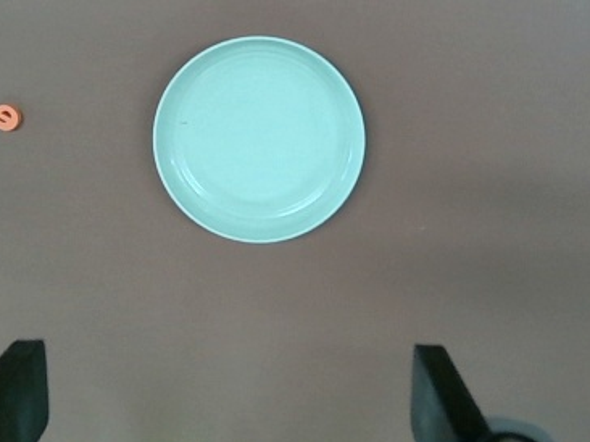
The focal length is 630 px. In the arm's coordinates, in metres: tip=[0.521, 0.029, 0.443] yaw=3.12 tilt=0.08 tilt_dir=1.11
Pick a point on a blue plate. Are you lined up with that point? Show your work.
Blue plate: at (260, 129)
Going straight down, the gripper lands at: (276, 106)
Offset right in the picture ≈ -0.017 m
Offset up in the picture ≈ -0.022 m
Picture right, in the arm's axes = (cos(yaw), sin(yaw)) = (cos(3.12), sin(3.12)) = (-1.000, 0.022)
Picture up, in the arm's axes = (-sin(yaw), cos(yaw)) = (-0.022, -1.000)
Move = offset right * picture right + offset up * picture up = -0.017 * (-1.000, 0.022) + (-0.022) * (-0.022, -1.000) = (0.017, 0.022) m
Goal = tip + move = (0.521, 0.029) + (0.017, 0.022) = (0.538, 0.051) m
Length of the move = sqrt(0.017^2 + 0.022^2) = 0.028 m
Lined up (within 0.02 m)? 0.028 >= 0.02, so no
